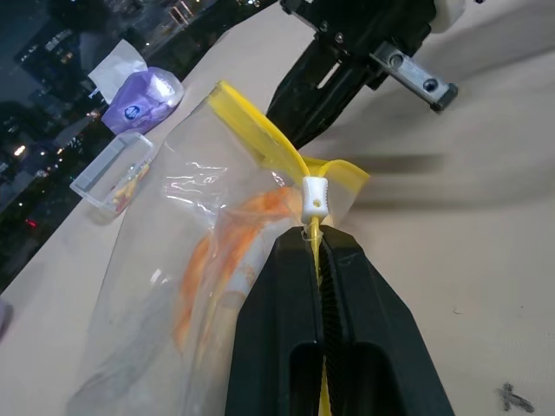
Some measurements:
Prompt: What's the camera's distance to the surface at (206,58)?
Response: 67.2 centimeters.

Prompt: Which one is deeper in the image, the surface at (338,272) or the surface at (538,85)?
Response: The surface at (538,85).

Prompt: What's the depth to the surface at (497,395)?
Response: 9.7 centimeters.

